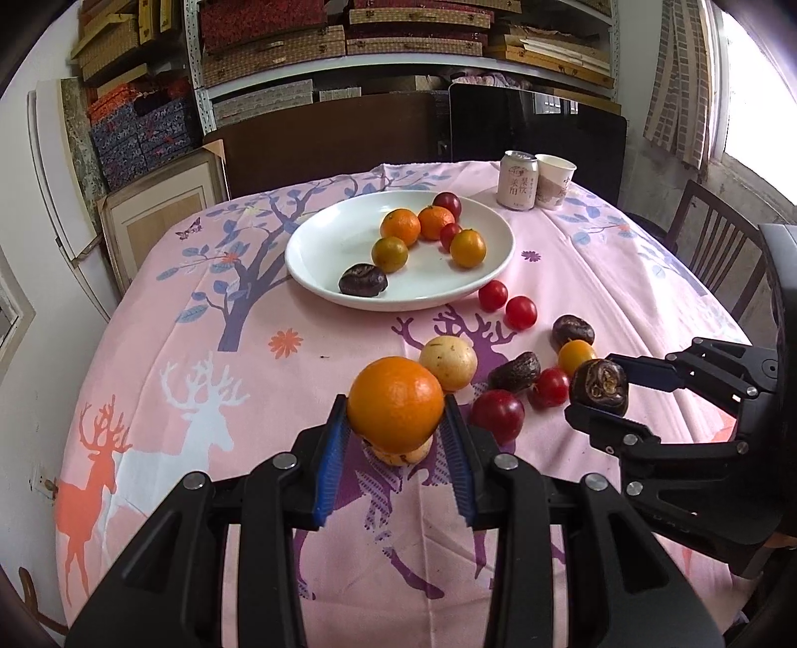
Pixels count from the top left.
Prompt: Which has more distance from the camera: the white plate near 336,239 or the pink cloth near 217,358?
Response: The white plate

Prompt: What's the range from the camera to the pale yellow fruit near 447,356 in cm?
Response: About 21.0 centimetres

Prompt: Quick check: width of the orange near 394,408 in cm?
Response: About 3.3 centimetres

